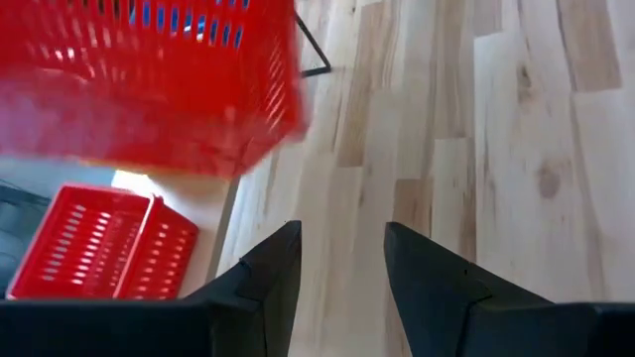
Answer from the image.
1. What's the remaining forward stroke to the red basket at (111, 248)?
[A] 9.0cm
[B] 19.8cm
[B]
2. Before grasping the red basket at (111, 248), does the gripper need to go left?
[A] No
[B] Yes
[B]
